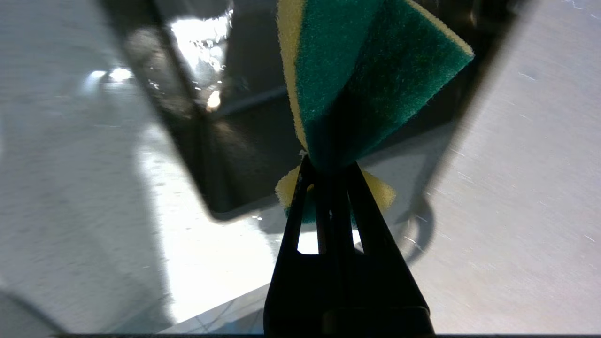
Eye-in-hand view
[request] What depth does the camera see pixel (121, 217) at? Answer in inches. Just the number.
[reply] 9.0
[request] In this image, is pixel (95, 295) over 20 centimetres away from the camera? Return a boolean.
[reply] true
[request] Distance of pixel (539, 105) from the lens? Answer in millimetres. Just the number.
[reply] 371
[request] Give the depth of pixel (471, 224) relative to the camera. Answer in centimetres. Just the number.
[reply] 39.9
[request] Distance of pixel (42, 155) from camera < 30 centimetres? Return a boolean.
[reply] true
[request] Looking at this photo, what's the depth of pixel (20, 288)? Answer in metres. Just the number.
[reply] 0.227
